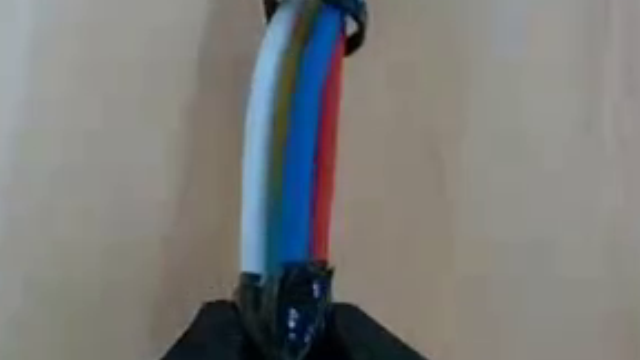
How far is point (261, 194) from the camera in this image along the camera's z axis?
0.104 metres

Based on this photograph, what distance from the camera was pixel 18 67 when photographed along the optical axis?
0.141 meters

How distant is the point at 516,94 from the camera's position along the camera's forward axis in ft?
0.546

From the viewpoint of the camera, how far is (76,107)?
0.142 meters

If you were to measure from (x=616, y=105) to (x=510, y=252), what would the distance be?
0.043 m

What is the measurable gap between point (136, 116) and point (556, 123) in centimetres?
9.1

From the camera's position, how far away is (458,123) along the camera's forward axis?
6.36 inches

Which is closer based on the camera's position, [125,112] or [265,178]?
[265,178]

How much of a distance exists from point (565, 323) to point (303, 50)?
0.086 meters

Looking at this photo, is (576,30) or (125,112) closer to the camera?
(125,112)

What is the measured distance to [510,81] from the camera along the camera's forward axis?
0.167 m

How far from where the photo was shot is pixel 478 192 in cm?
15.9

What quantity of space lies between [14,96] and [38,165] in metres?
0.015

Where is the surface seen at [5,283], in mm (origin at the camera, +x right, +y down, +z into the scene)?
(-61, 20, 131)

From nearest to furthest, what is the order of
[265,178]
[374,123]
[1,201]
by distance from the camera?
[265,178] < [1,201] < [374,123]

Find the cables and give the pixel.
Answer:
(301, 143)

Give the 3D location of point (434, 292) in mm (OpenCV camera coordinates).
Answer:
(23, 23, 152)

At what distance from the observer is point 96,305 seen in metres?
0.135
